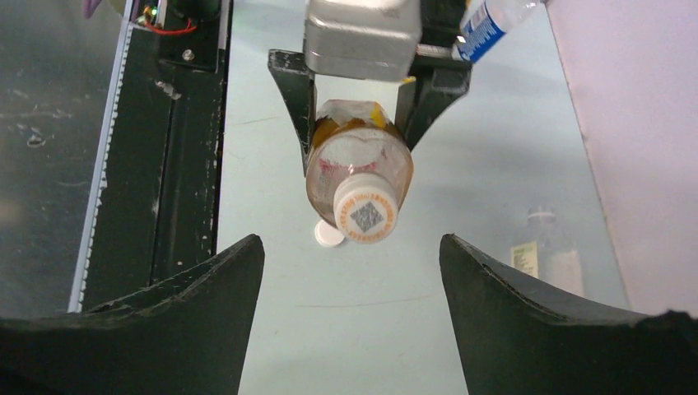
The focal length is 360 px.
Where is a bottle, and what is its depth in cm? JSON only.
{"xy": [360, 158], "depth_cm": 19.0}
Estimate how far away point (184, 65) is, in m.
0.464
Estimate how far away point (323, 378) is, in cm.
41.7
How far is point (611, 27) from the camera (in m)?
0.715
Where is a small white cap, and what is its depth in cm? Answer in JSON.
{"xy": [328, 236], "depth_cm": 46.1}
